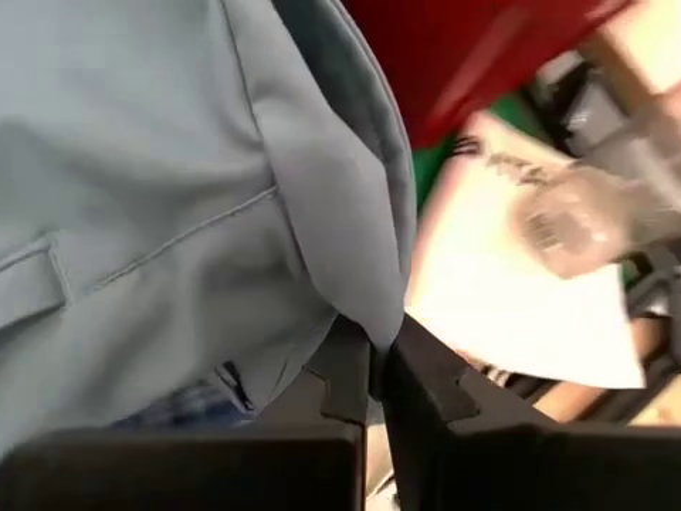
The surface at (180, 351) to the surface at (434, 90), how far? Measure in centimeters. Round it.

~22 centimeters

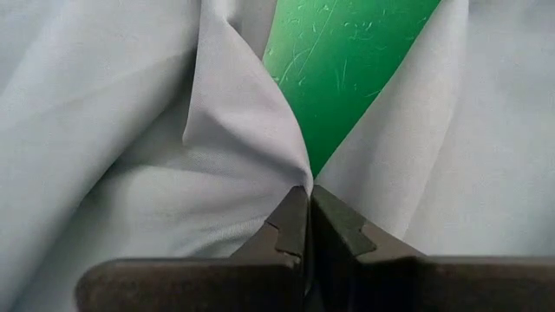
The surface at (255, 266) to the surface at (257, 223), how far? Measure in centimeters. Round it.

~10 centimeters

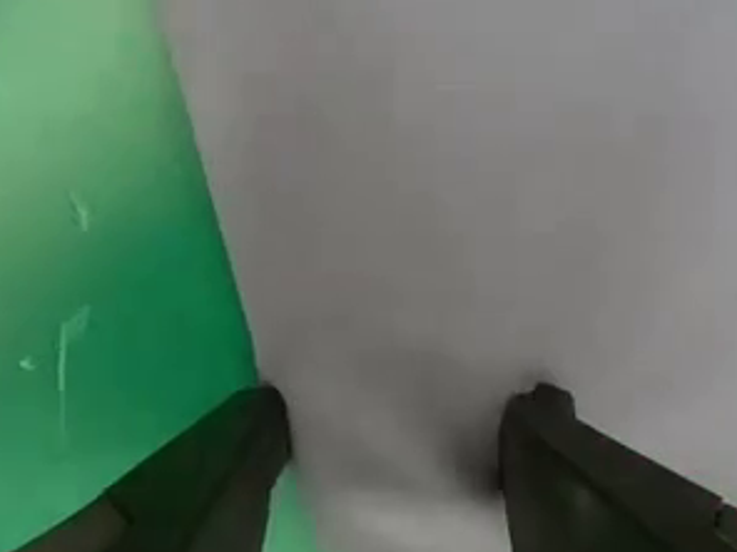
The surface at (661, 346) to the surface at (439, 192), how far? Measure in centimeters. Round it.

~4 centimeters

